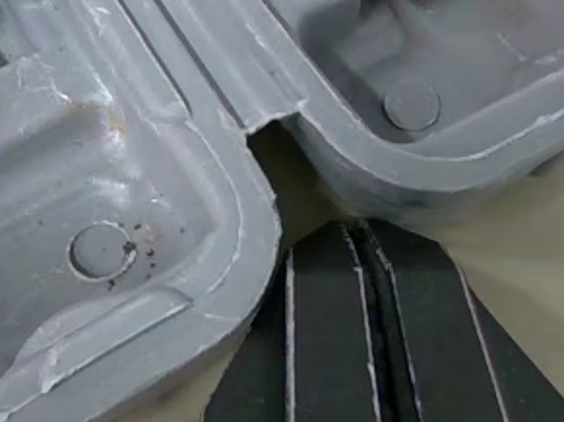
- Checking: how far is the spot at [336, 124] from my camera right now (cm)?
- 8.8 cm.
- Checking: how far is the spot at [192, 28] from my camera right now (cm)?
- 9.5 cm.
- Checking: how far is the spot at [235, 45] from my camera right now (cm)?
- 9.4 cm.
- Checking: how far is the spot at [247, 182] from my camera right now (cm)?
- 8.3 cm.
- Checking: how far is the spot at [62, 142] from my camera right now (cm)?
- 9.7 cm.
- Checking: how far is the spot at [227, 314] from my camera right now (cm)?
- 7.6 cm.
